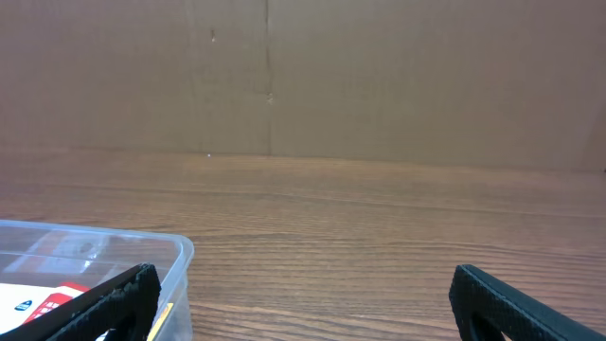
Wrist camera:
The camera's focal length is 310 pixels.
> What distance along the pointing axis separates the jaws from the container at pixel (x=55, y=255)?
about 14.1 centimetres
> Give the horizontal offset in the image from the fingertips to the container.
left 21.9 centimetres
